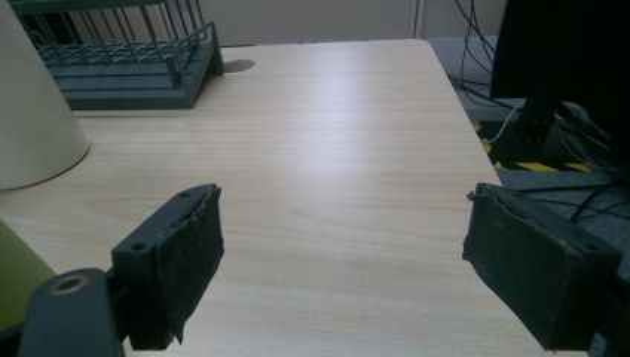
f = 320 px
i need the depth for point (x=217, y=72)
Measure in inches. about 15.6 inches
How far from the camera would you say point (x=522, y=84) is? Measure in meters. about 1.255 meters
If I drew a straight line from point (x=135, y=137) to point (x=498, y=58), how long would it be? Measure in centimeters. about 136.0 centimeters
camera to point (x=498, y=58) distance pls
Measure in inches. about 48.9 inches
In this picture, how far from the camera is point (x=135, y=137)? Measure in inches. about 11.4 inches
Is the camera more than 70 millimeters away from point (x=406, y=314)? yes
